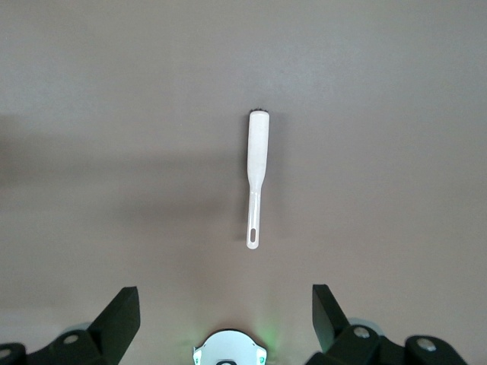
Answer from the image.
The straight-line distance between the gripper tips and the brush seen at (257, 171) is 44.9 cm.
